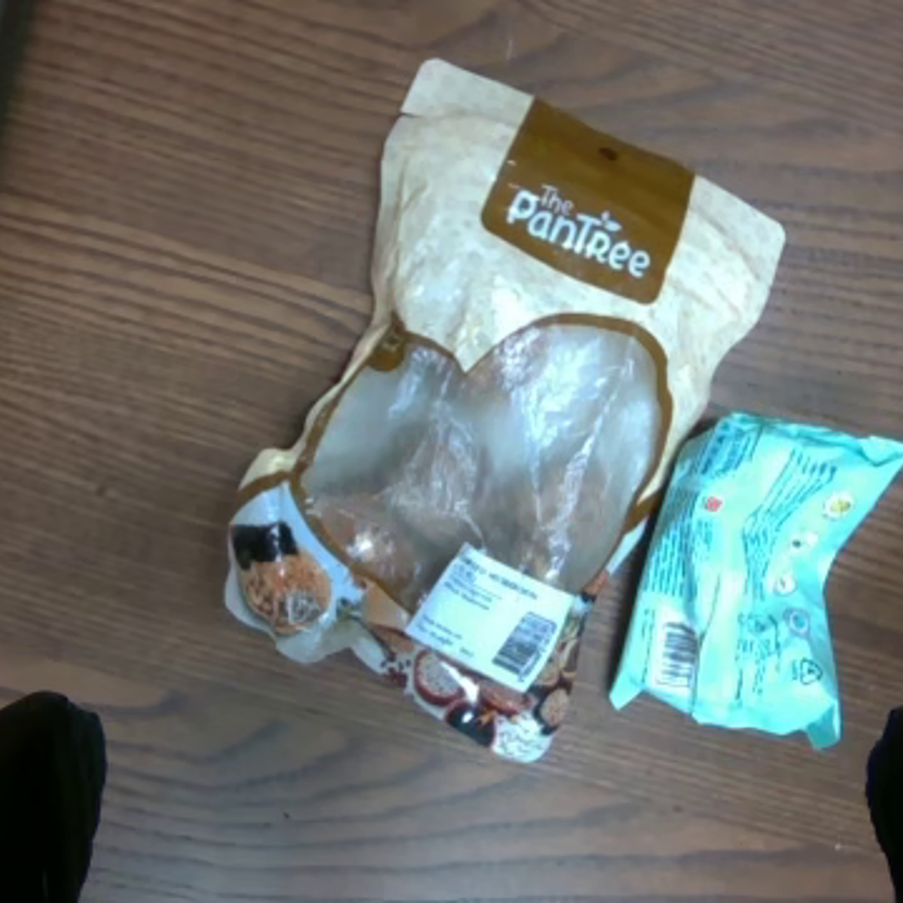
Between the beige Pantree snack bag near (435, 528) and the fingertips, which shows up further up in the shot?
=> The beige Pantree snack bag near (435, 528)
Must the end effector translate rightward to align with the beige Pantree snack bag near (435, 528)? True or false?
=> False
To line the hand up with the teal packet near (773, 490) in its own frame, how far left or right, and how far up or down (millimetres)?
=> Right by 104mm, then down by 65mm
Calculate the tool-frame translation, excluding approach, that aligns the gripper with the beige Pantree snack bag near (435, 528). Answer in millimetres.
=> Left by 14mm, then down by 72mm
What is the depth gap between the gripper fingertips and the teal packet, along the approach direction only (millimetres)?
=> Roughly 181mm
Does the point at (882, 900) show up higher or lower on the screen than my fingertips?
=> Lower
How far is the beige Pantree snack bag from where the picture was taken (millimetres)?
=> Roughly 276mm
